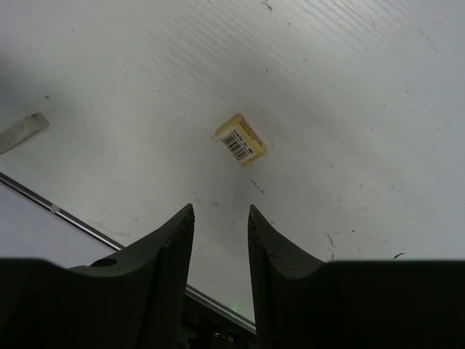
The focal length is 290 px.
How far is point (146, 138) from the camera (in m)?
0.22
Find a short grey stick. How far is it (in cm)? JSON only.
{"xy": [22, 131], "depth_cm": 21.3}
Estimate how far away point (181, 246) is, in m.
0.11
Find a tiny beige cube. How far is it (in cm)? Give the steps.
Pixel: (240, 138)
Edge pixels: (225, 122), (254, 159)
Apparent size = √((254 - 225)² + (159 - 122)²) = 47 px
Actual size ≈ 3.3 cm
Depth = focal length × actual size / apparent size = 290 × 3.3 / 47 = 20.4 cm
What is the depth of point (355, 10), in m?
0.16
